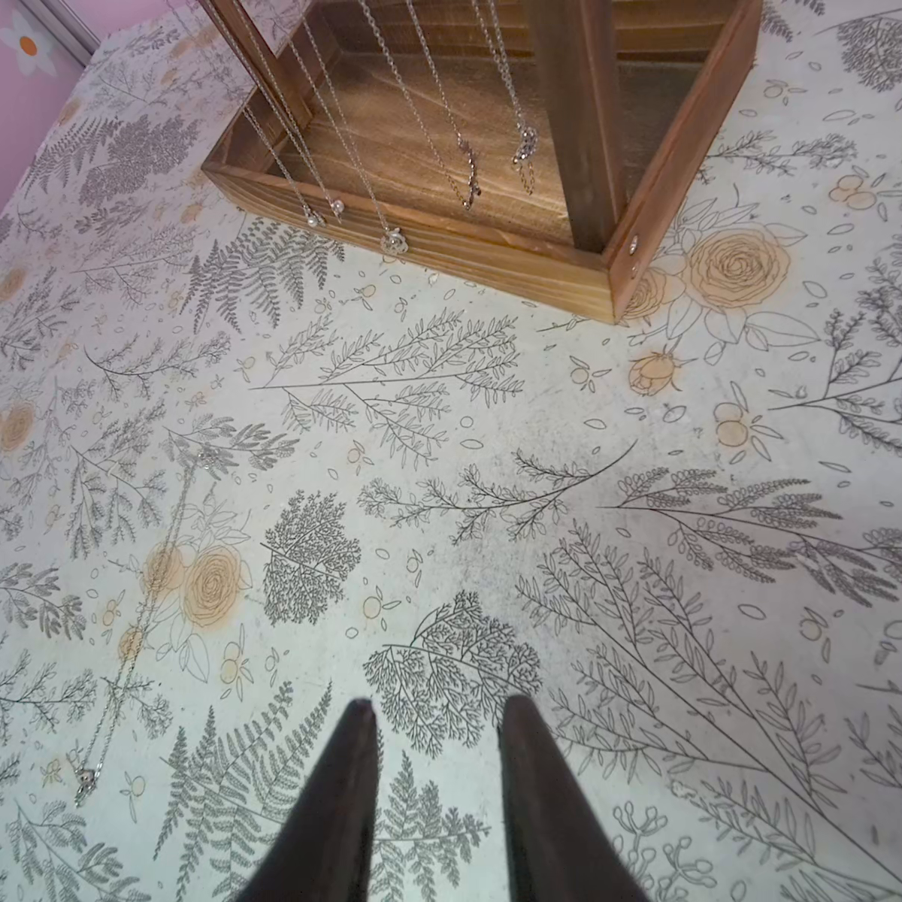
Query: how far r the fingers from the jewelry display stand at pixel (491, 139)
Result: 0.307 meters
